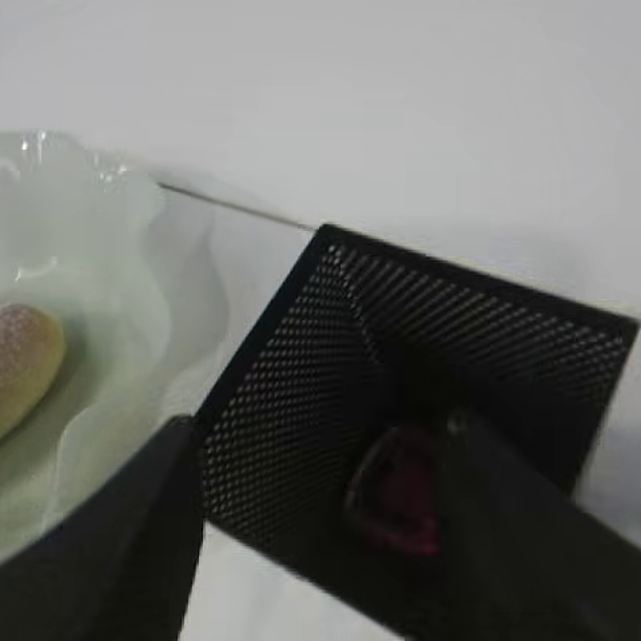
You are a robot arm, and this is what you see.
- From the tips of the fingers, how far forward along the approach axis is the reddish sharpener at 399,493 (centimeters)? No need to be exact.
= 6
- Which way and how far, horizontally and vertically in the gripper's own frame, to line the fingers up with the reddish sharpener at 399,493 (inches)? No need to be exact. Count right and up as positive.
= 1, -3
